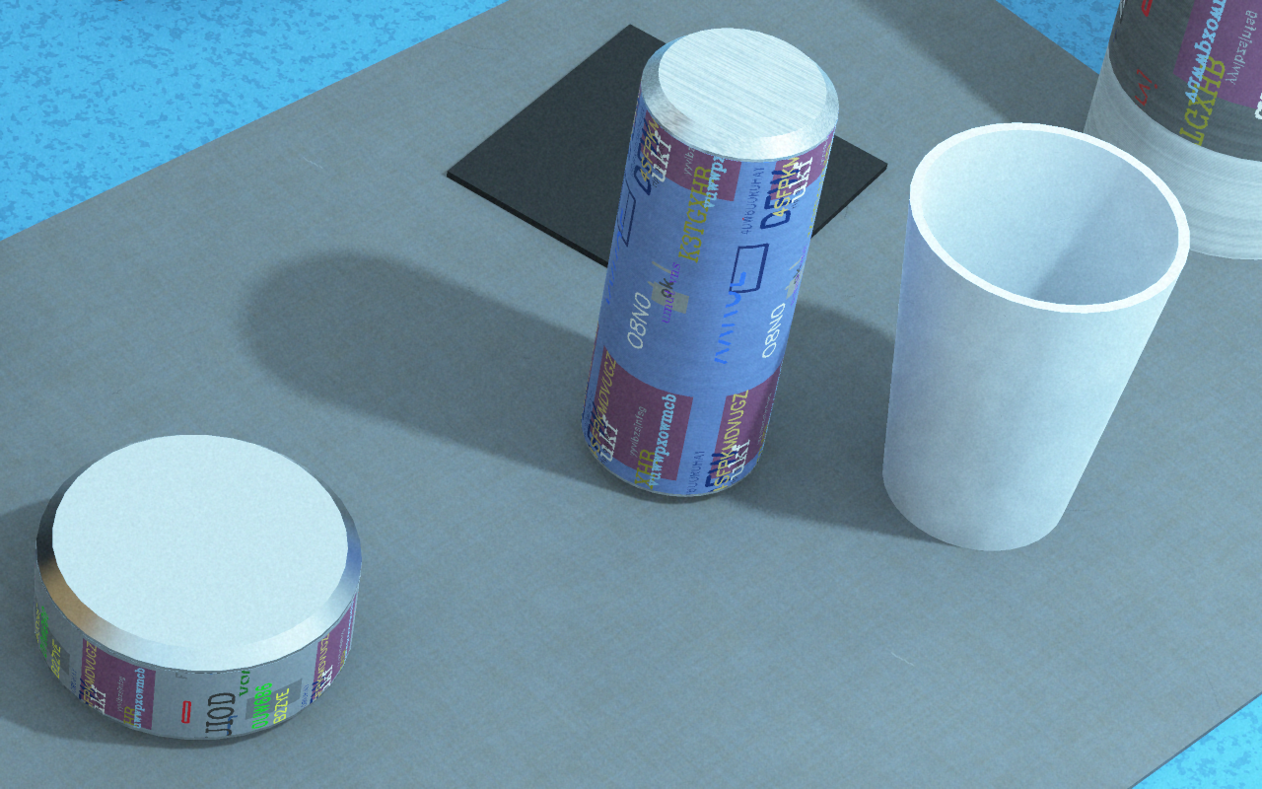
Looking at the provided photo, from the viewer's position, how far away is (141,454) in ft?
3.312

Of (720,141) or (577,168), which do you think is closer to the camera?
(720,141)

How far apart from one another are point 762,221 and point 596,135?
190 millimetres

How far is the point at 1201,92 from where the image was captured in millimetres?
1146

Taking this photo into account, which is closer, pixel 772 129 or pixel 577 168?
pixel 772 129

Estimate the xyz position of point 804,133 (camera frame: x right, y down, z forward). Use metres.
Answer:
(0.045, -0.068, 0.989)

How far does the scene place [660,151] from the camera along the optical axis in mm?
993

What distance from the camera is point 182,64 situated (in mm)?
1185

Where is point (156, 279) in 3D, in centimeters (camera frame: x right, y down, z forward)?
(-13.9, -3.4, 111.0)

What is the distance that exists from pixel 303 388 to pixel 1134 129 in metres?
0.276

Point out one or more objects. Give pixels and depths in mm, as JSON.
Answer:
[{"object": "can", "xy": [195, 586], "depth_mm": 978}]

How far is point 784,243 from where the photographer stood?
3.316 ft

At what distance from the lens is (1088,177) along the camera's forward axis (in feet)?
3.461

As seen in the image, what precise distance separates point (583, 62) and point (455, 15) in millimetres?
47

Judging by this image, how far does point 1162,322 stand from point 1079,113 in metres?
0.099

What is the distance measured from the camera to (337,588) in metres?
0.985

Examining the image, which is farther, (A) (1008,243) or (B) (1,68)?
(B) (1,68)

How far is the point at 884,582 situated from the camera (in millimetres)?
1062
